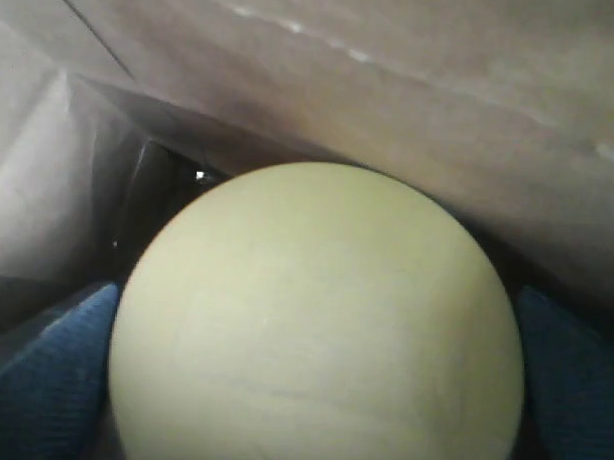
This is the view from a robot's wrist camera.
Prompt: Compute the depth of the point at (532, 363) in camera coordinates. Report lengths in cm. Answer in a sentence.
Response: Its depth is about 10.7 cm.

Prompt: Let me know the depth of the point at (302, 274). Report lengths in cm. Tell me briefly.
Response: Approximately 8.8 cm.

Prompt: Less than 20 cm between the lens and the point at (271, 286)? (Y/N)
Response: Y

